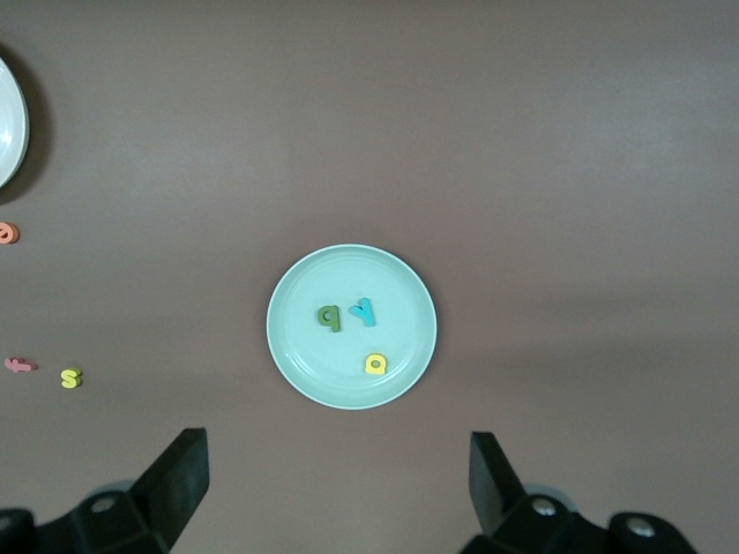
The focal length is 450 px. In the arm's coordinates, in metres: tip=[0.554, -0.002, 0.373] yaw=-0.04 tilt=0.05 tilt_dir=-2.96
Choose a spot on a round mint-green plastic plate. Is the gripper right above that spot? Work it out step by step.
Round mint-green plastic plate: pixel (321, 360)
Where the gripper would land: (374, 289)
Gap right in the picture: about -0.067 m
Gap up in the picture: about -0.089 m
Picture right, in the arm's axes = (cos(yaw), sin(yaw)) = (cos(-0.04), sin(-0.04)) = (0.999, -0.040)
Picture up, in the arm's axes = (-sin(yaw), cos(yaw)) = (0.040, 0.999)
Move = gap right * picture right + gap up * picture up = -0.067 * (0.999, -0.040) + (-0.089) * (0.040, 0.999) = (-0.070, -0.086) m
Goal = tip + move = (0.554, -0.002) + (-0.070, -0.086) = (0.484, -0.088) m
Length of the move = sqrt((-0.070)^2 + (-0.086)^2) = 0.111 m
Lined up (within 0.02 m)? 0.111 >= 0.02, so no
